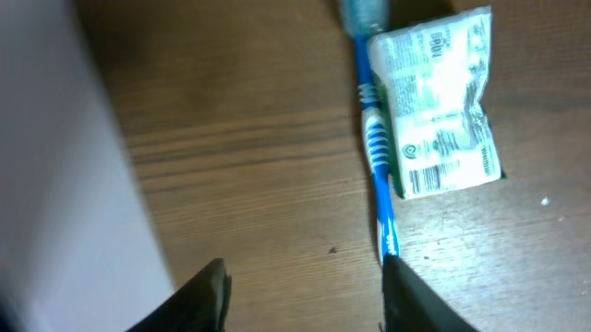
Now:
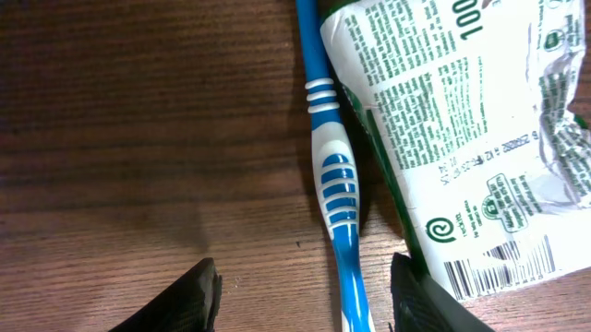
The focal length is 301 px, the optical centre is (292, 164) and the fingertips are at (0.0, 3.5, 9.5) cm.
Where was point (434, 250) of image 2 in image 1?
[404, 162]
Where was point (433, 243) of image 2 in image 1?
[405, 158]
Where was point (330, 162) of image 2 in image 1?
[372, 127]
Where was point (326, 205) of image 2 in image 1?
[370, 152]
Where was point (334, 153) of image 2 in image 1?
[375, 122]
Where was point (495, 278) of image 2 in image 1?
[432, 183]
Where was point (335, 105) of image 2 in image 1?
[374, 99]
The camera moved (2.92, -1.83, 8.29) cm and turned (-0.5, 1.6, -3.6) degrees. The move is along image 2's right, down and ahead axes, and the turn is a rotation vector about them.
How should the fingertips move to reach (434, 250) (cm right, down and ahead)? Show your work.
Same point in image 1: (404, 162)
Lens distortion: small
Without the rotation = (404, 162) rotated by (0.5, -1.6, 3.6) degrees = (395, 166)
Disparity in y = 166 - 250 = -84 px
Pixels from centre = 166 - 164 = 2 px
Depth = (focal length * move down - pixels from centre * move ahead) / disparity = (301 * (-1.83) - 2 * 8.29) / (-84) = (-550.83 - 16.58) / (-84) = -567.41 / (-84) = 6.8 cm
Right of the camera = (x - centre x) * depth / focal length = (434 - 292) * 6.8 / 301 = 3.2 cm
Down from the camera = (y - centre y) * depth / focal length = (250 - 164) * 6.8 / 301 = 1.9 cm
From the fingertips = (right, down, depth) - fingertips = (3.2, 1.9, 6.8) - (0.0, 3.5, 9.5) = (3.2, -1.6, -2.7) cm
Would the fingertips close on that exact spot? no
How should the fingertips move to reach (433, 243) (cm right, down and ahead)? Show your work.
Same point in image 1: (405, 158)
Lens distortion: small
Without the rotation = (405, 158) rotated by (0.5, -1.6, 3.6) degrees = (396, 162)
Disparity in y = 162 - 243 = -81 px
Pixels from centre = 162 - 164 = -2 px
Depth = (focal length * move down - pixels from centre * move ahead) / disparity = (301 * (-1.83) - (-2) * 8.29) / (-81) = (-550.83 - (-16.58)) / (-81) = -534.25 / (-81) = 6.6 cm
Right of the camera = (x - centre x) * depth / focal length = (433 - 292) * 6.6 / 301 = 3.1 cm
Down from the camera = (y - centre y) * depth / focal length = (243 - 164) * 6.6 / 301 = 1.7 cm
From the fingertips = (right, down, depth) - fingertips = (3.1, 1.7, 6.6) - (0.0, 3.5, 9.5) = (3.1, -1.8, -2.9) cm
Would the fingertips close on that exact spot? no
